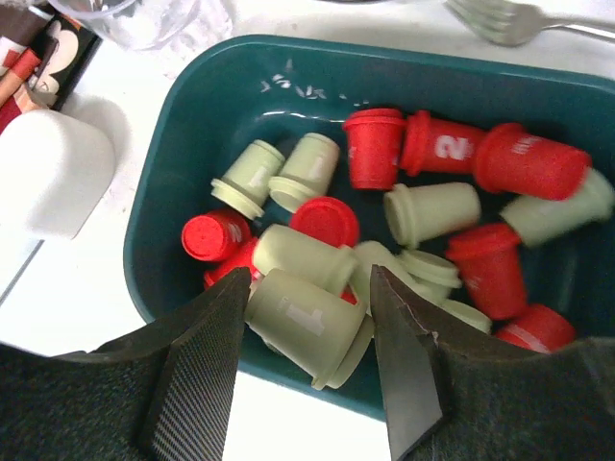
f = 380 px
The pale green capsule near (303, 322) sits 134 millimeters from the camera.
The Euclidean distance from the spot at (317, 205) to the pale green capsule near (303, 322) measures 76 millimeters.
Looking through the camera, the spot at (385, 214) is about 217 millimeters away.
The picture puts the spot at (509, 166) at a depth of 184 millimeters.
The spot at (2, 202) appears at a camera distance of 249 millimeters.
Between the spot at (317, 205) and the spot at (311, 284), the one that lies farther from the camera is the spot at (317, 205).
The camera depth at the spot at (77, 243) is 282 millimeters.
